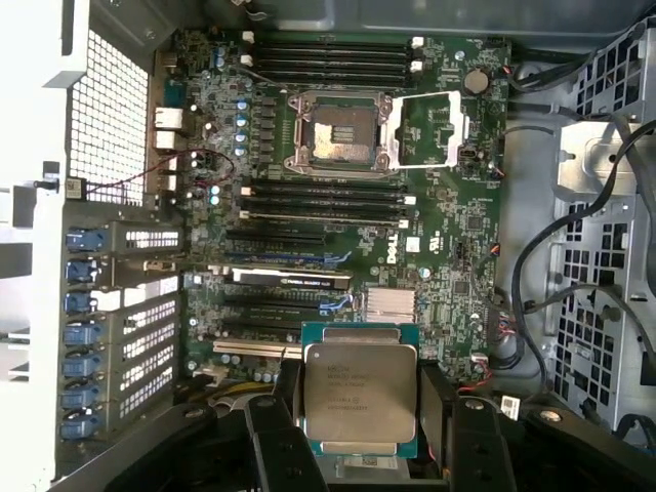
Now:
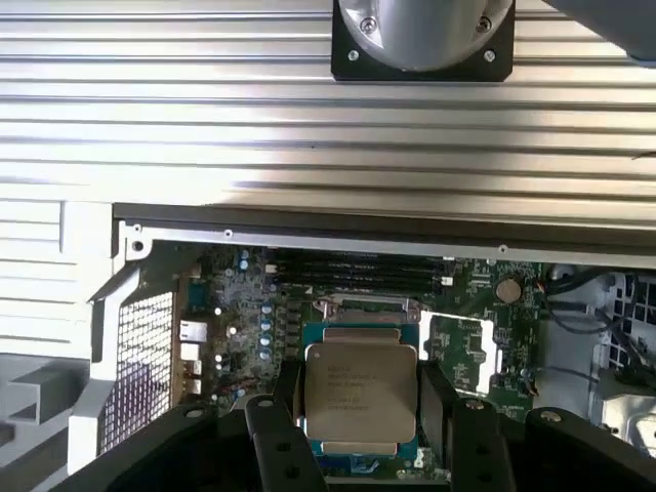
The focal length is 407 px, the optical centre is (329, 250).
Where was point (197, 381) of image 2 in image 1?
[172, 177]
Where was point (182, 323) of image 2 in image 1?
[158, 110]
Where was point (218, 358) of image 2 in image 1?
[194, 154]
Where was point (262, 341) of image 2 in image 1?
[238, 138]
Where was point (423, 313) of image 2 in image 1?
[394, 100]
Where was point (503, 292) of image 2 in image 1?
[471, 82]
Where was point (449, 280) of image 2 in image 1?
[418, 64]
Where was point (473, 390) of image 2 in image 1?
[444, 183]
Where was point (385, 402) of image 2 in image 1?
moved
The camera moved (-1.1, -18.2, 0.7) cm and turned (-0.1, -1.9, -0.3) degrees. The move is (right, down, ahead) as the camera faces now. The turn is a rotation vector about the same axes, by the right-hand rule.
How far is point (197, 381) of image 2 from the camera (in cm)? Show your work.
In image 1: (172, 177)
Lens distortion: small
Without the rotation = (172, 177) rotated by (0.1, 1.9, 0.3) degrees = (188, 176)
Shift in y = 176 - 381 = -205 px
Pixels from centre = 176 - 250 = -74 px
Depth = (focal length * move down - pixels from centre * move ahead) / shift = (407 * (-18.2) - (-74) * 0.7) / (-205) = (-7407.4 - (-51.8)) / (-205) = -7355.6 / (-205) = 35.9 cm
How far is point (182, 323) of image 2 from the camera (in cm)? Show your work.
In image 1: (158, 110)
Lens distortion: small
Without the rotation = (158, 110) rotated by (0.1, 1.9, 0.3) degrees = (174, 110)
Shift in y = 110 - 323 = -213 px
Pixels from centre = 110 - 250 = -140 px
Depth = (focal length * move down - pixels from centre * move ahead) / shift = (407 * (-18.2) - (-140) * 0.7) / (-213) = (-7407.4 - (-98)) / (-213) = -7309.4 / (-213) = 34.3 cm
